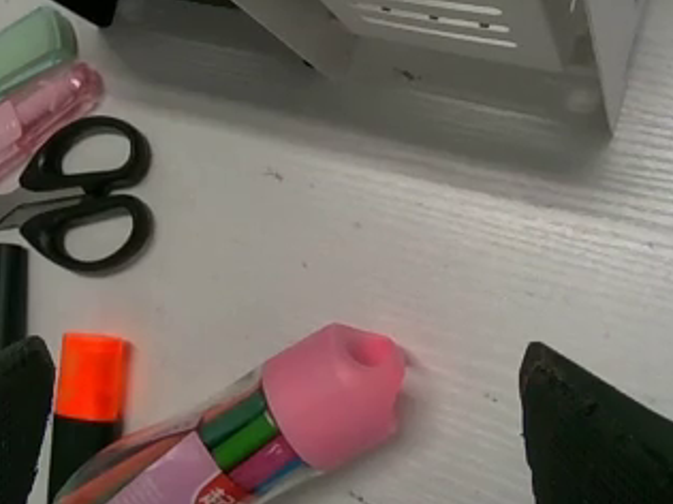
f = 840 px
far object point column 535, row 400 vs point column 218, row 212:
Point column 218, row 212.
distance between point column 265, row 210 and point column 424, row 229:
6.3 centimetres.
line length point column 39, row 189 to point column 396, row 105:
15.6 centimetres.
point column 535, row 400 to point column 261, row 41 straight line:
22.8 centimetres.
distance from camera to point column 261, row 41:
33.0 centimetres.
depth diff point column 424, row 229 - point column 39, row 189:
-5.2 centimetres.
